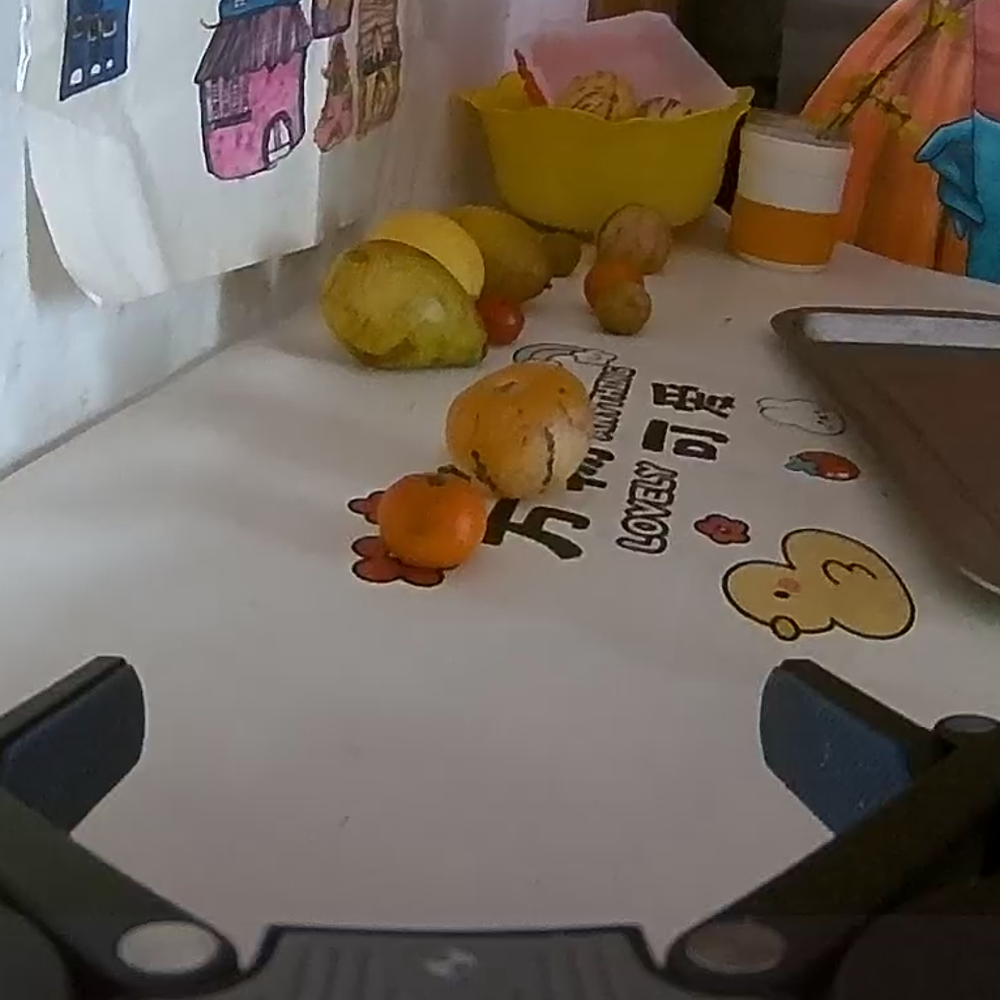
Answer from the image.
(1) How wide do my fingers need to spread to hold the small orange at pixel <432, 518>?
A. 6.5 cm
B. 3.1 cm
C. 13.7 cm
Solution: B
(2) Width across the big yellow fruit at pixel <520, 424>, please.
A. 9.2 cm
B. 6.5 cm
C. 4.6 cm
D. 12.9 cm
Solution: C
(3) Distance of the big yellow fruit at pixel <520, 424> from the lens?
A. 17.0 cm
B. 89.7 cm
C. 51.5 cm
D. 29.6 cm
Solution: D
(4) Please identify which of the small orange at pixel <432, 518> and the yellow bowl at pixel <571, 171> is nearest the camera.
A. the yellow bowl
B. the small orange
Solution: B
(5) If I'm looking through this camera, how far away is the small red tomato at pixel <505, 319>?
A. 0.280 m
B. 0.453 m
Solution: B
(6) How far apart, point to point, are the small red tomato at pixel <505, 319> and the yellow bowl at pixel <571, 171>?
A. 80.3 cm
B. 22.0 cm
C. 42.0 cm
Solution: B
